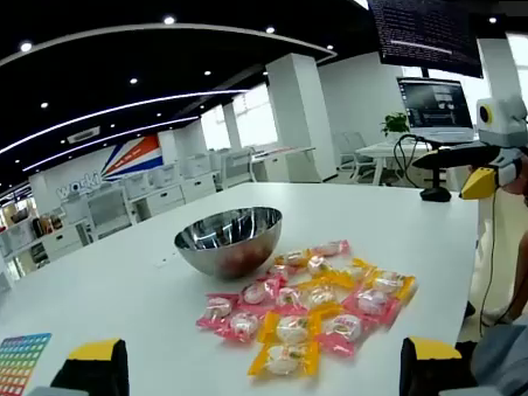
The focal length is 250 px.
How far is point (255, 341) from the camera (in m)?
0.279
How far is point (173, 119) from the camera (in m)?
5.918
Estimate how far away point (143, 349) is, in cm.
28.7
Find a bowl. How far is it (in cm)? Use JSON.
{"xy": [213, 252], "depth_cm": 35.8}
